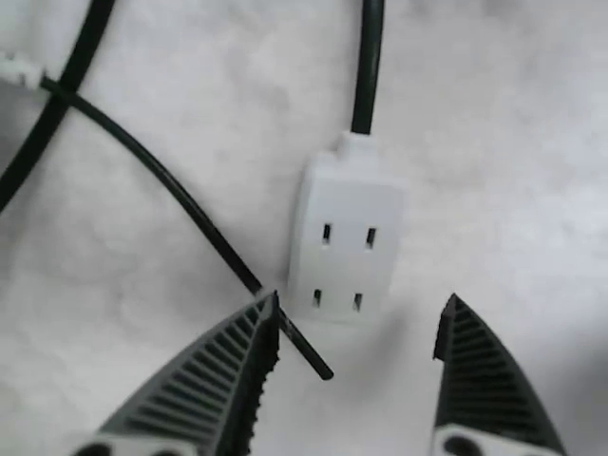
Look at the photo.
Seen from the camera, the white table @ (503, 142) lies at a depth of 12.7 centimetres.
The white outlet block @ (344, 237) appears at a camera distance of 13.2 centimetres.
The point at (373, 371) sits 16.9 centimetres from the camera.
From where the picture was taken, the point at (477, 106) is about 12.2 centimetres away.
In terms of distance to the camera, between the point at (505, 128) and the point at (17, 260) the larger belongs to the point at (17, 260).
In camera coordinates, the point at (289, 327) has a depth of 15.7 centimetres.
